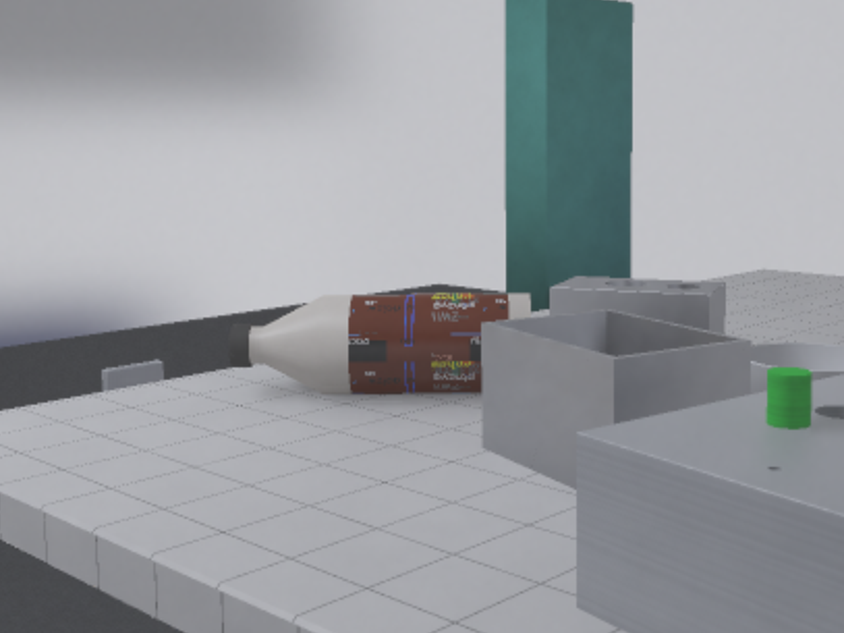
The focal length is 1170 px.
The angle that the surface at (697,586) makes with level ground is 90°.
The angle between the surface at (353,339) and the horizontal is 74°.
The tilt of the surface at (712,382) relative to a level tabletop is 90°.
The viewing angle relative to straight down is 81°.
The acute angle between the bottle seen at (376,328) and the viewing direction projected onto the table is 87°.
